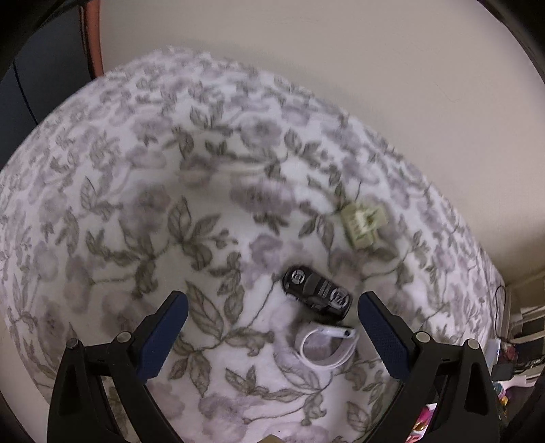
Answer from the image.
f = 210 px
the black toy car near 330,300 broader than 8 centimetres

No.

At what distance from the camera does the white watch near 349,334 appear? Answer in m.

Close to 0.164 metres.

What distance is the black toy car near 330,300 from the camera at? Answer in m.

The black toy car near 330,300 sits about 0.177 metres away.

